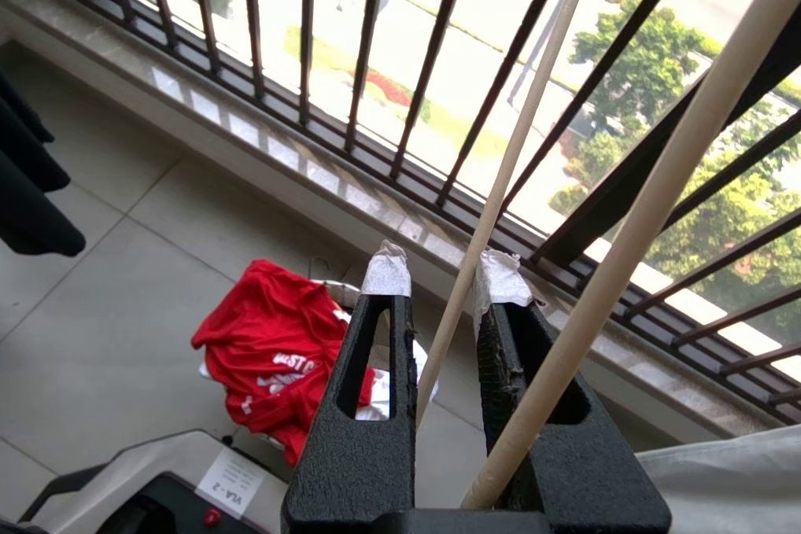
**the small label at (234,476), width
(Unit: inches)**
4.0

